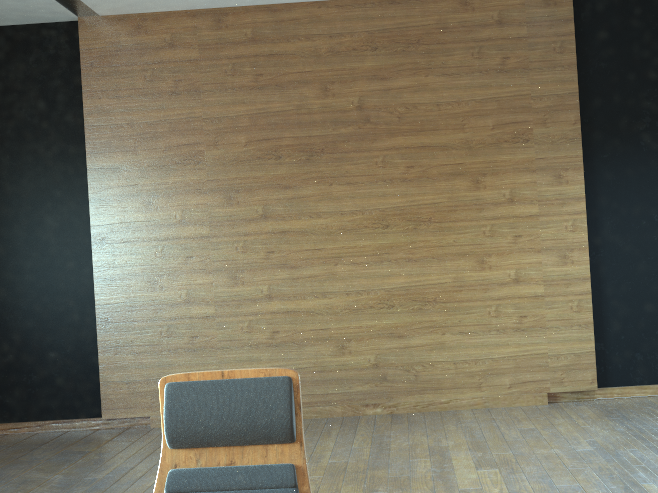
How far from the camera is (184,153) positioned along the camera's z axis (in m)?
8.03

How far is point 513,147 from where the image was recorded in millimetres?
7789

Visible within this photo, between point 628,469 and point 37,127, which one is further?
point 37,127

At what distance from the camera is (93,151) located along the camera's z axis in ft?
26.6

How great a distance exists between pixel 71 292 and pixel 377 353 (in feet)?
9.31

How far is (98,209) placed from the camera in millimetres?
8087

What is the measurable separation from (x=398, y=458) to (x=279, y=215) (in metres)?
2.70

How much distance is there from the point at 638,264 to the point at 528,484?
10.8 feet

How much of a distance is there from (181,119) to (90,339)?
7.08ft

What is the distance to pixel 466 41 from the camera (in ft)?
25.7

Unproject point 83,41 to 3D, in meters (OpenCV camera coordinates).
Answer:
(-2.20, -1.84, 8.11)

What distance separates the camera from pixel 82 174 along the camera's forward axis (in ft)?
26.9

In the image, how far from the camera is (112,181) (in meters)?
8.08

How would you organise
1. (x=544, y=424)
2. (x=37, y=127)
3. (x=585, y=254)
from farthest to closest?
(x=37, y=127) → (x=585, y=254) → (x=544, y=424)

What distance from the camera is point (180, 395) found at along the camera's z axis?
2.48m

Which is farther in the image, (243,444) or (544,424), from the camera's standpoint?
(544,424)

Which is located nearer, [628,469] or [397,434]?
[628,469]

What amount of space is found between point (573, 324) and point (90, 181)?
450cm

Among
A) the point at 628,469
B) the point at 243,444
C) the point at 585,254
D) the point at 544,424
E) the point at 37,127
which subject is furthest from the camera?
the point at 37,127

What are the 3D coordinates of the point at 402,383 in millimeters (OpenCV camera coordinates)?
(656, 1219, 7852)

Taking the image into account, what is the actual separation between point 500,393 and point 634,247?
1.78m

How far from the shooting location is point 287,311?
26.0 ft

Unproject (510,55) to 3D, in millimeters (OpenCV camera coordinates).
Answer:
(1614, -1698, 7797)
